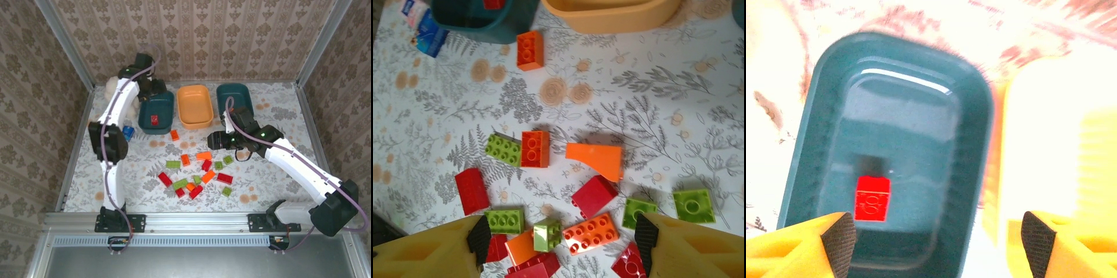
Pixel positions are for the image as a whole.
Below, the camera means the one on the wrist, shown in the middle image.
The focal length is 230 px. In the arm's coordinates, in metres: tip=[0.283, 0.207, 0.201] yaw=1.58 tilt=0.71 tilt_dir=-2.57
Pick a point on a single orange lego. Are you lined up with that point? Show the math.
Single orange lego: at (530, 50)
Where the gripper would land, going straight down: (628, 190)
Offset right in the image ≈ -0.118 m
Offset up in the image ≈ 0.191 m
Image right, in the arm's axes = (cos(yaw), sin(yaw)) = (cos(1.58), sin(1.58)) = (-0.009, 1.000)
Image up, in the arm's axes = (-sin(yaw), cos(yaw)) = (-1.000, -0.009)
Move = offset right × image right + offset up × image up = -0.118 × (-0.009, 1.000) + 0.191 × (-1.000, -0.009) = (-0.190, -0.120) m
Goal = tip + move = (0.283, 0.207) + (-0.190, -0.120) = (0.093, 0.087) m
Distance to move = √((-0.190)² + (-0.120)²) = 0.225 m
Lined up (within 0.02 m)? 0.225 ≥ 0.02, so no
